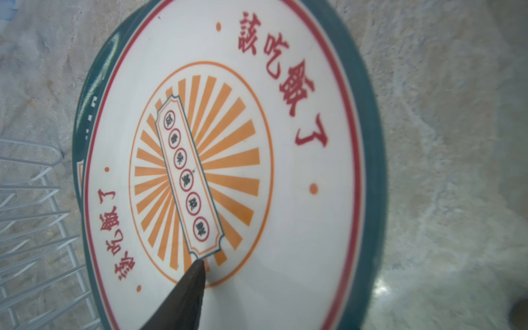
What up/down adjustment of the end effector, in its own frame, centers it on the plate seen at [230, 158]? Tell me briefly.

45 mm up.

Forward distance along the gripper's pointing direction, fingertips to the plate seen at [230, 158]? Tell me briefly.

Still 30 mm.

side-to-side offset of the plate seen at [230, 158] from fingertips
Tell me briefly.

Estimate: 10 mm to the left.

